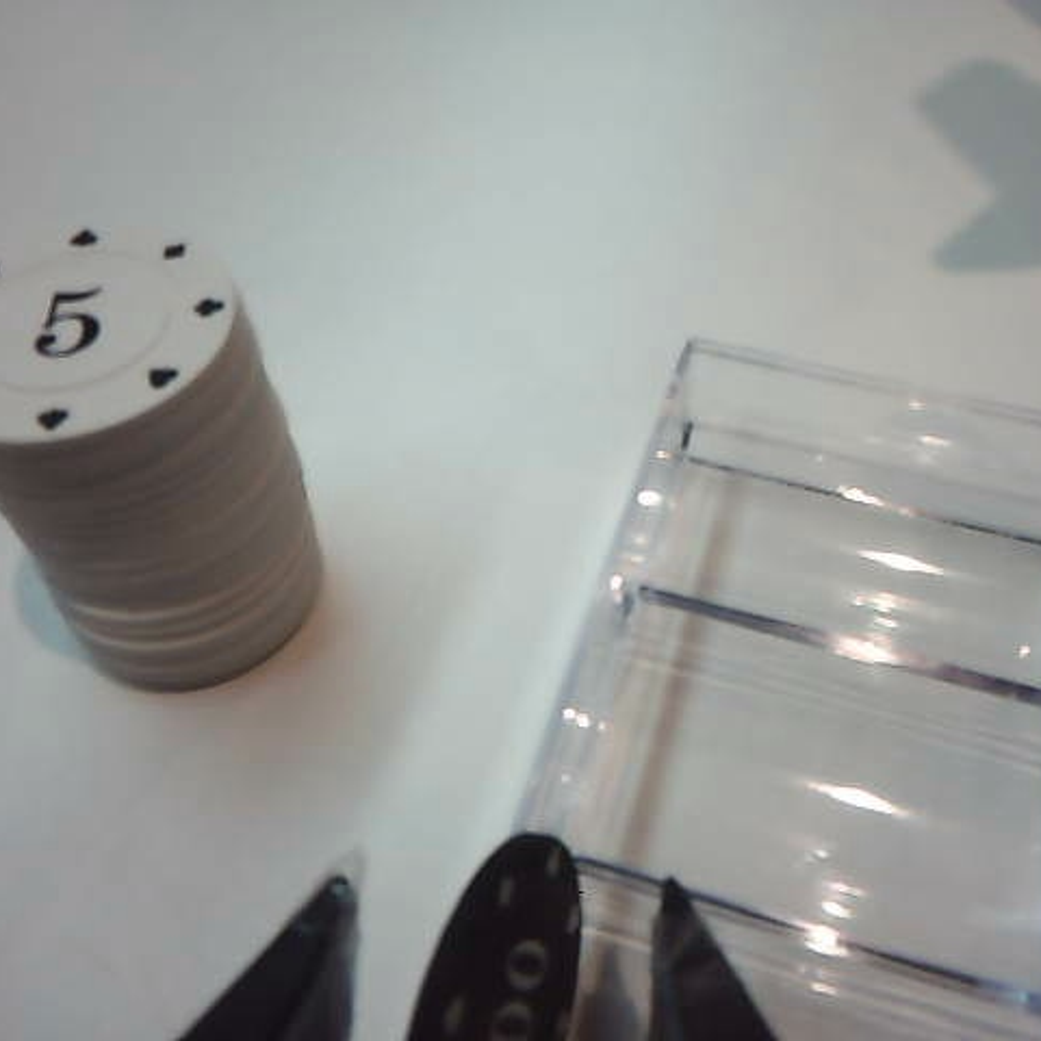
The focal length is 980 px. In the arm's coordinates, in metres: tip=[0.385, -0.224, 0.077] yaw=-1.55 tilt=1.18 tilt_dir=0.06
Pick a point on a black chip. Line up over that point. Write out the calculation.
Black chip: pixel (508, 964)
Spot straight below the gripper: (507, 931)
Gap right in the image ≈ 0.001 m
Gap up in the image ≈ -0.003 m
Image right, in the arm's axes = (cos(yaw), sin(yaw)) = (cos(-1.55), sin(-1.55)) = (0.021, -1.000)
Image up, in the arm's axes = (-sin(yaw), cos(yaw)) = (1.000, 0.021)
Move = gap right · image right + gap up · image up = 0.001 · (0.021, -1.000) + (-0.003) · (1.000, 0.021) = (-0.003, -0.001) m
New position = tip + move = (0.385, -0.224) + (-0.003, -0.001) = (0.382, -0.225) m
Distance to move = √((-0.003)² + (-0.001)²) = 0.003 m
Already lined up (within 0.02 m)? 0.003 < 0.02, so yes
